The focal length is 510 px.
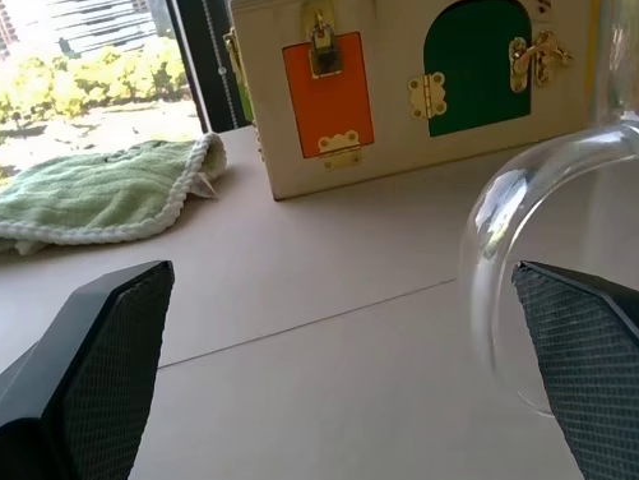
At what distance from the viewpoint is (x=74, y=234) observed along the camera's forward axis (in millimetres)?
311

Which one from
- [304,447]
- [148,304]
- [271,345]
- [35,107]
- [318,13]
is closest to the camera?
[148,304]

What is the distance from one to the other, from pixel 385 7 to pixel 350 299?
16.8cm

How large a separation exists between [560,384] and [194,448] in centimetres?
11.9

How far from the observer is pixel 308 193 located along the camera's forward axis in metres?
0.317

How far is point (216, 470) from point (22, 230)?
24.8 cm

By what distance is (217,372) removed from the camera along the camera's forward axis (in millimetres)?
196

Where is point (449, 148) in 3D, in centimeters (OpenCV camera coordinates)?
(8.3, -5.8, 32.7)

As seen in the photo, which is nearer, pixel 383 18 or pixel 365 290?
pixel 365 290

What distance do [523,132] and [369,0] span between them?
13.7 cm

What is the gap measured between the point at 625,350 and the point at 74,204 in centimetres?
34.3

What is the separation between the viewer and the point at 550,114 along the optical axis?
34.0cm

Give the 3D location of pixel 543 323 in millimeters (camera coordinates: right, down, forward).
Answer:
(41, 15, 94)

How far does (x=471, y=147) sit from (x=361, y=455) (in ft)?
0.773

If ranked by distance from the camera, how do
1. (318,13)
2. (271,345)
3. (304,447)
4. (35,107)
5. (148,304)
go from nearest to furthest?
(148,304) < (304,447) < (271,345) < (318,13) < (35,107)

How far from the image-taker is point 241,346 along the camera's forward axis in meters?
0.209

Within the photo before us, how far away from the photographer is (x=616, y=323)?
2.86 inches

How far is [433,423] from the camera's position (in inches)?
6.08

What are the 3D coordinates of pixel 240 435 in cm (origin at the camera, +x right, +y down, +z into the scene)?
(-2.6, 6.5, 16.4)

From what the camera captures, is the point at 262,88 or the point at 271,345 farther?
the point at 262,88

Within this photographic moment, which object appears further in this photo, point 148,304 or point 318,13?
point 318,13

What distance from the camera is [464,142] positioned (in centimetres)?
32.9

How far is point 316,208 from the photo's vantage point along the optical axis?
0.315 metres
